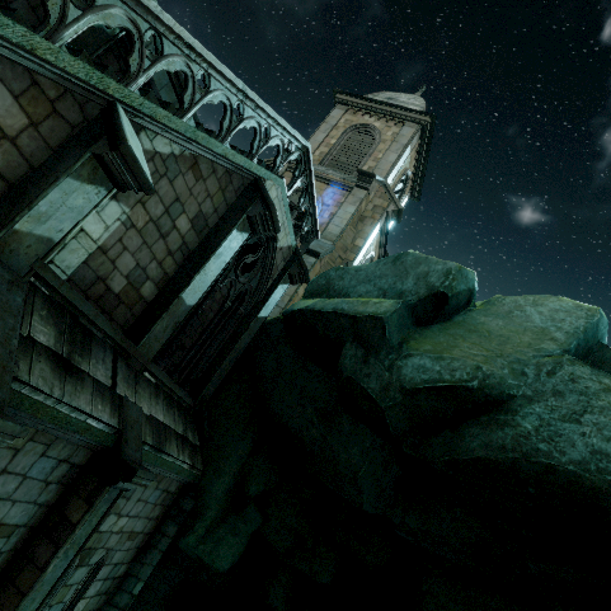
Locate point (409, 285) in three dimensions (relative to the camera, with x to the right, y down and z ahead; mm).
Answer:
(2153, -394, 8357)

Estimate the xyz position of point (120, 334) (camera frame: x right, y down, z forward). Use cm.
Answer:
(-306, 50, 674)

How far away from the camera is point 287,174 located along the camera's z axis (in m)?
19.6

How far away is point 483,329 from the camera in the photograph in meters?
7.63

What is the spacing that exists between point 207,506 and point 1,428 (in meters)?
7.09

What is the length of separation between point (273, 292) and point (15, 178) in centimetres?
712

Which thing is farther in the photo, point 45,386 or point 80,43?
point 80,43

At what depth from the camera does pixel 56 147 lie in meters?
5.21

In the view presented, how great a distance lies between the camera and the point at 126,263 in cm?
690

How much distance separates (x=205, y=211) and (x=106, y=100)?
286 centimetres

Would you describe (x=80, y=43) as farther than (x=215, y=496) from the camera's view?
No

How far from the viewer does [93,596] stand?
8023 mm

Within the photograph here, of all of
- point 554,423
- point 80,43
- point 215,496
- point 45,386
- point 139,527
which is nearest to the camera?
point 45,386

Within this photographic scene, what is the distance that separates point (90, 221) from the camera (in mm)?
6021

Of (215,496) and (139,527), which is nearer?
(139,527)

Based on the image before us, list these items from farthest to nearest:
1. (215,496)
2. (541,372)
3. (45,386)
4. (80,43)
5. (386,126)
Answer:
(386,126) → (215,496) → (80,43) → (541,372) → (45,386)

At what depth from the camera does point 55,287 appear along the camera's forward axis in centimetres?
539

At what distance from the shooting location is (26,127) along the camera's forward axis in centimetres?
483

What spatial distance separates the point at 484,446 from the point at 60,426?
6226mm

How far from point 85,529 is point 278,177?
8.17 metres

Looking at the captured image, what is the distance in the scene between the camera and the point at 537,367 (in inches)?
259

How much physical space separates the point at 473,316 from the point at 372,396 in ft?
8.48

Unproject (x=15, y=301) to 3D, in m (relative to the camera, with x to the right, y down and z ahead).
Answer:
(-3.34, -0.03, 4.74)
